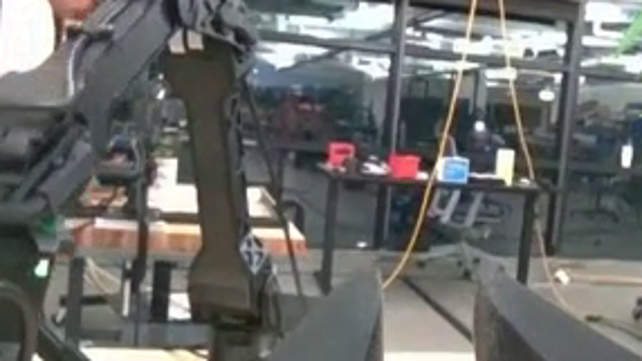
> Is the surface at (113, 81) farther from the camera than the surface at (432, 225)? Reply YES or NO.
NO.
> How far into the scene is the surface at (593, 261), counting from the camera? In feet, please. Write numbers in words.
Sixteen feet.
> Is it the case that the surface at (355, 66) lies farther from the camera than the surface at (88, 241)? Reply YES or NO.
YES.
> distance the surface at (113, 81) and the surface at (627, 272)
In feet, please. Write numbers in words.
Seventeen feet.
> Please report the distance between the lens and the surface at (396, 149). In feet, please. Write numbers in words.
Fifteen feet.
> Give the depth of the surface at (627, 272) relative to the camera. In feet, please. Write numbers in words.
Sixteen feet.
> How far would I have to move to get from the surface at (355, 66) to the surface at (432, 225) in a straight line? In feet, please. Write numbers in words.
Four feet.
